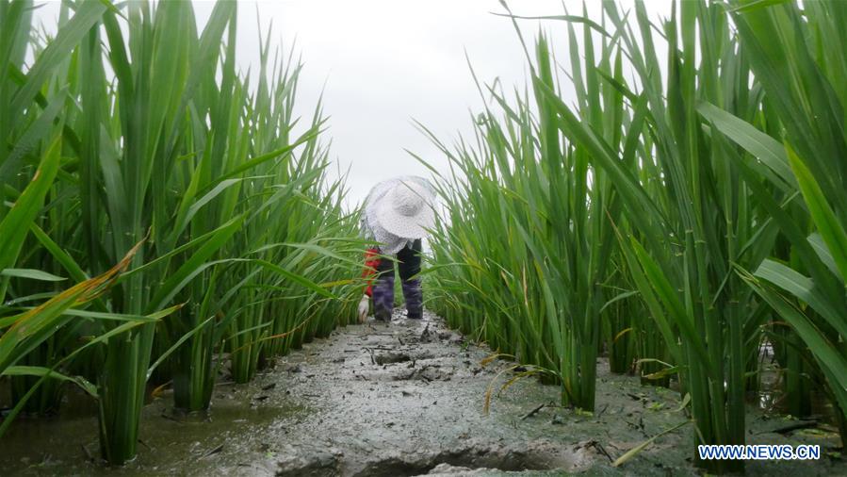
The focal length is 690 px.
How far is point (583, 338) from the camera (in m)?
1.696
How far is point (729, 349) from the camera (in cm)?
143.9
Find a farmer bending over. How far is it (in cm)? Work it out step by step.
Position in the image: (399, 239)
Edge pixels: (385, 320), (404, 177)
Apparent size = sqrt((404 - 385)^2 + (320 - 177)^2) = 144 px
True size: about 95.8 cm
Distance from the camera = focal length * true size / apparent size = 690 * 95.8 / 144 = 459.0 cm
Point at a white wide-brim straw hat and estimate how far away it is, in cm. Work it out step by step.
Position in the image: (405, 210)
Edge pixels: (369, 215), (431, 205)
Apparent size = sqrt((431 - 369)^2 + (215 - 205)^2) = 63 px
True size: about 41.6 cm
Distance from the camera = focal length * true size / apparent size = 690 * 41.6 / 63 = 455.6 cm
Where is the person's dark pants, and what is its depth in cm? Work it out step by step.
Position in the image: (408, 284)
Edge pixels: (387, 320), (415, 240)
Apparent size = sqrt((415 - 387)^2 + (320 - 240)^2) = 85 px
True size: about 54.3 cm
Distance from the camera = focal length * true size / apparent size = 690 * 54.3 / 85 = 440.8 cm
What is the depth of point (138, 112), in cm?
145.9
